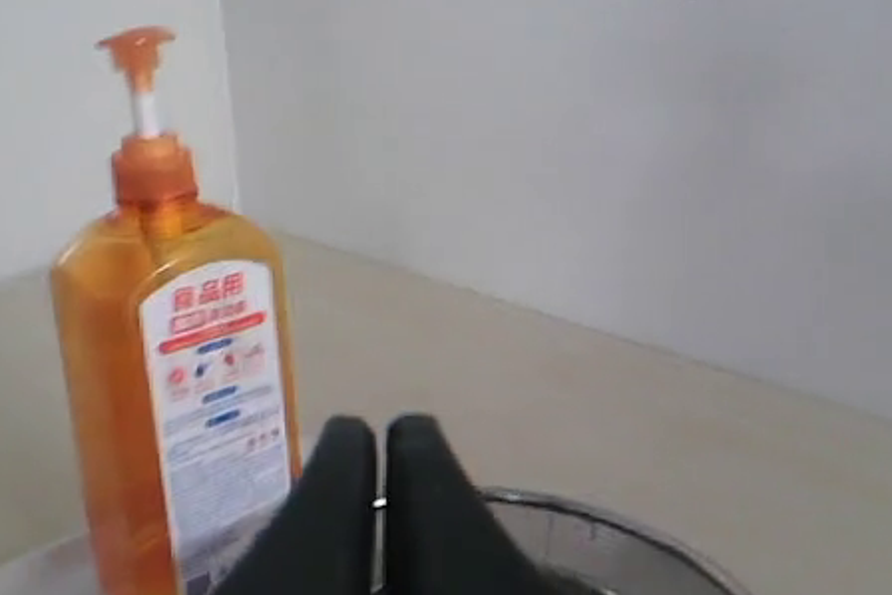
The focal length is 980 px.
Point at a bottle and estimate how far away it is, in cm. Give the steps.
Location: (170, 297)
Endpoints: (62, 348), (284, 314)
Span in pixels = √((284 − 62)² + (348 − 314)²) = 225 px
Physical span ≈ 10.1 cm
Distance = focal length × physical span ÷ span in pixels = 980 × 10.1 ÷ 225 = 44.0 cm
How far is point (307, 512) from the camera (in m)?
0.091
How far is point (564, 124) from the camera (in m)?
0.807
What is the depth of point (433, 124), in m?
0.924
